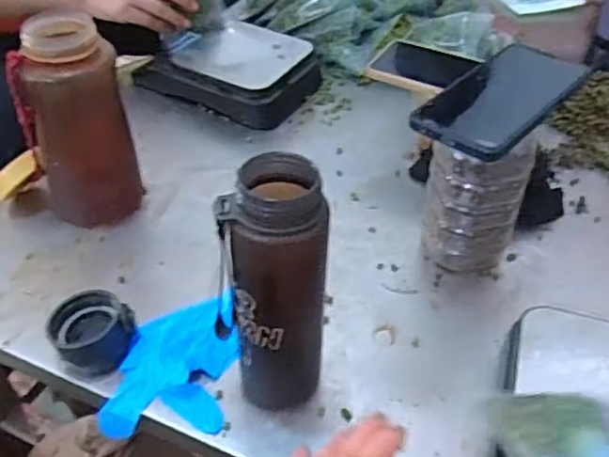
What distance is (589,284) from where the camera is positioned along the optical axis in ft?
1.909

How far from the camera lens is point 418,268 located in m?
0.597

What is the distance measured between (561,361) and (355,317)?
170 mm

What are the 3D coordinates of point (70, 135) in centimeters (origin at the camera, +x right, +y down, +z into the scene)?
(-21.6, -8.6, 58.2)

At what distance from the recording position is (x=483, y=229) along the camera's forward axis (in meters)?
0.558

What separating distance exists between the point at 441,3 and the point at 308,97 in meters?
0.246

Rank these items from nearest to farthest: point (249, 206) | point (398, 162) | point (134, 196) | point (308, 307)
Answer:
point (249, 206), point (308, 307), point (134, 196), point (398, 162)

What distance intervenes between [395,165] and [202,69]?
0.278 m

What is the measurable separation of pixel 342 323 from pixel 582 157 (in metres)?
0.370

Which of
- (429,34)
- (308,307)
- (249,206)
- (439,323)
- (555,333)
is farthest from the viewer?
(429,34)

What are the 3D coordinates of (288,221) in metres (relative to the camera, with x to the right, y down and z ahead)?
(-0.009, -0.004, 0.378)

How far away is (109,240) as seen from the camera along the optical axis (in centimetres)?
63.0

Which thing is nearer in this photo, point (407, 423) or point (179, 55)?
point (407, 423)

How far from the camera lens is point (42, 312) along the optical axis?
557 millimetres

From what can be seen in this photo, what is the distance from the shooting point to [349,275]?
58.5cm

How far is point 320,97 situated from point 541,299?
40.3 cm

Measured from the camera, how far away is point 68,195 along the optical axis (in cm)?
62.3

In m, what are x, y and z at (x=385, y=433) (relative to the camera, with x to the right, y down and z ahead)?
(0.049, 0.122, 0.377)

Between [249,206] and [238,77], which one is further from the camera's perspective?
[238,77]

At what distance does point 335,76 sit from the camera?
0.867 m

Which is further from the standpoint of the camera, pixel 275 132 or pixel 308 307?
pixel 275 132

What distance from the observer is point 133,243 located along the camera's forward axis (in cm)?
62.5

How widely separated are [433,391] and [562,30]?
0.698 meters
